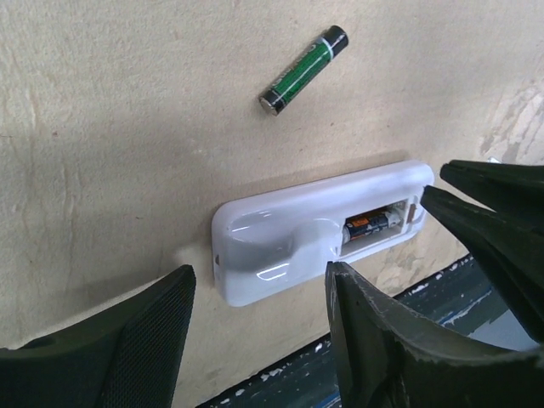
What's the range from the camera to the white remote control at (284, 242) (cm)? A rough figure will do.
Its depth is about 15cm.

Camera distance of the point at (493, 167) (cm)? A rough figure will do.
14cm, roughly.

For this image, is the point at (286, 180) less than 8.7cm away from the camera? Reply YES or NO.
NO

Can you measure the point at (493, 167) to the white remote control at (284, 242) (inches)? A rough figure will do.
About 4in, straight-line.

